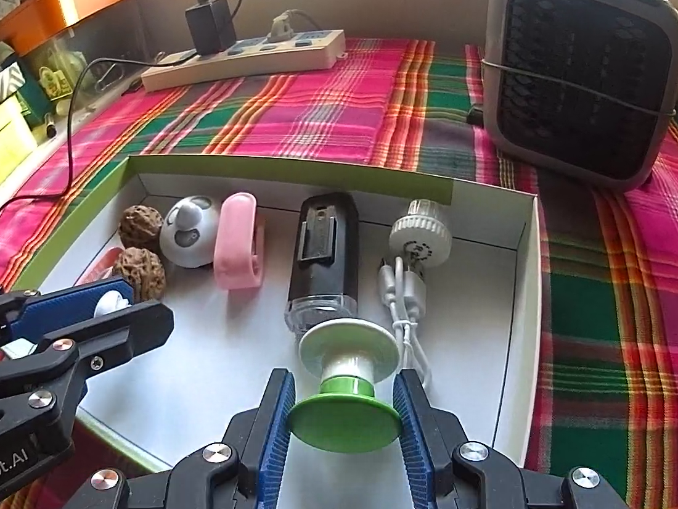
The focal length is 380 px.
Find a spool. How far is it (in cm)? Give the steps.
Pixel: (351, 354)
Edge pixels: (344, 318), (344, 453)
Size in the image = 453 - 318 = 135 px
Physical size ≈ 4.2 cm
Distance from the camera = focal length · physical size / size in the image = 380 · 4.2 / 135 = 11.8 cm
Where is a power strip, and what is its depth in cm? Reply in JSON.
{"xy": [320, 47], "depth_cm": 32.4}
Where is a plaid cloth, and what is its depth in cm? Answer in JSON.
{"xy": [642, 409], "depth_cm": 11.4}
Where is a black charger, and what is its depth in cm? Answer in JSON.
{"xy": [211, 20], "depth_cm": 33.4}
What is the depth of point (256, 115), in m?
0.286
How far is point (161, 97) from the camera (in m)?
0.374
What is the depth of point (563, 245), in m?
0.171
